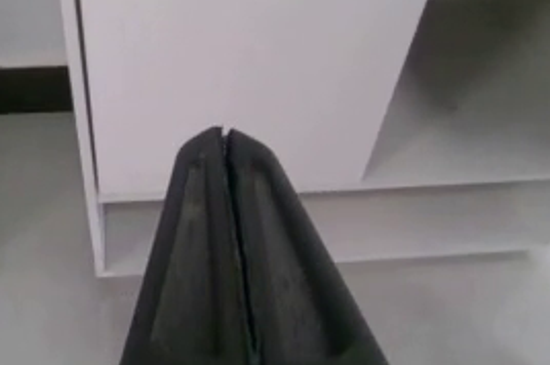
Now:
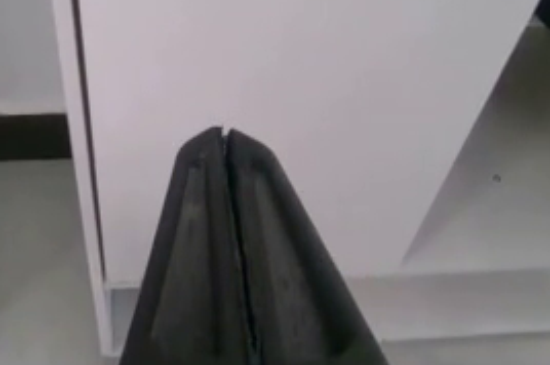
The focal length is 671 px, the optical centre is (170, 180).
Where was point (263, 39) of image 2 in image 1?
out of view
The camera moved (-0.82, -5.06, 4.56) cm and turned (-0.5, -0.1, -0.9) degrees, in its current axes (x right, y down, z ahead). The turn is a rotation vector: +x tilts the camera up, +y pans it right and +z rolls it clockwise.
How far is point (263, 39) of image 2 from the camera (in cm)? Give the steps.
Same point in image 1: out of view, so can't triangulate
Depth by eye ≈ 24.8 cm
